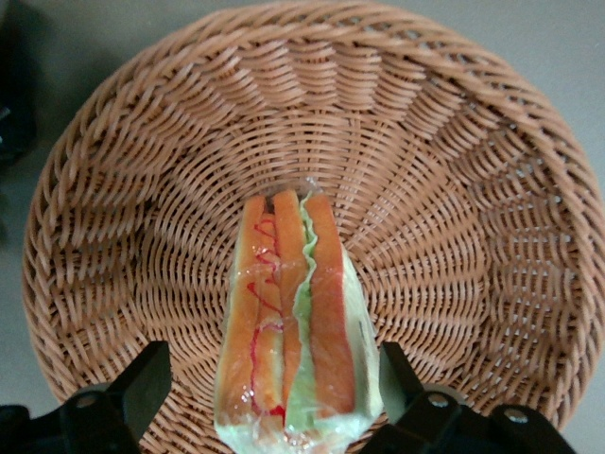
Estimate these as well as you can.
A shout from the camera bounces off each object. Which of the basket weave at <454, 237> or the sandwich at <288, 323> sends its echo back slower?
The basket weave
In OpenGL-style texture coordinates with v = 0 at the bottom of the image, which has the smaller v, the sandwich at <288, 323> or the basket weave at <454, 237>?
The sandwich
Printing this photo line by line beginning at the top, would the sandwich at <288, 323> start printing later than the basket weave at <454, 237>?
Yes
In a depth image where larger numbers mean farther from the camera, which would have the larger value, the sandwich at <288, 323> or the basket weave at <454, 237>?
The basket weave
